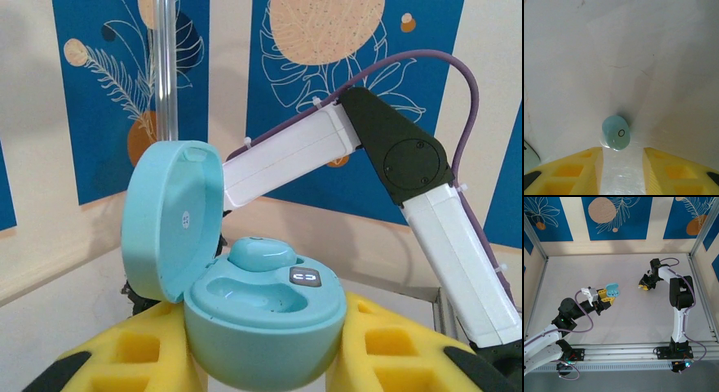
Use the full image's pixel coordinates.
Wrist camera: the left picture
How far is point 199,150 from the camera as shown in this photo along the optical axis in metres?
0.086

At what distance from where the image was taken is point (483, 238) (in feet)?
1.128

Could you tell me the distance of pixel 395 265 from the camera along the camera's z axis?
726 mm

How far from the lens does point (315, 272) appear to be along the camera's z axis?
0.285 feet

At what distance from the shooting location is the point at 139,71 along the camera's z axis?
0.780 m

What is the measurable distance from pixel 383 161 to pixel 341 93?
0.083 metres

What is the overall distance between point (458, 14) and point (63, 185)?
2.698 feet

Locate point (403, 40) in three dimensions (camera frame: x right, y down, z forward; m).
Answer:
(0.275, -0.300, 0.616)

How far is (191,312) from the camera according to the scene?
6.6 cm

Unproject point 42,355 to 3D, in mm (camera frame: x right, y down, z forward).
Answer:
(-321, 234, 465)

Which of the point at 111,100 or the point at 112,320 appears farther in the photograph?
the point at 111,100

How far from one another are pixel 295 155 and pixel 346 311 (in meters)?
0.289

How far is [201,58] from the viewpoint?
2.631 feet

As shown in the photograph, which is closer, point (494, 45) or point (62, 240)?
point (494, 45)

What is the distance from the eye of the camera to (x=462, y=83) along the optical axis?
593 millimetres

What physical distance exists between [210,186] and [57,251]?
2.316 ft

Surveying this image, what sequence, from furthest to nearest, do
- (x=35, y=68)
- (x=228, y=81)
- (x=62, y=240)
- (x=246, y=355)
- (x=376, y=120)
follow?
1. (x=228, y=81)
2. (x=62, y=240)
3. (x=35, y=68)
4. (x=376, y=120)
5. (x=246, y=355)
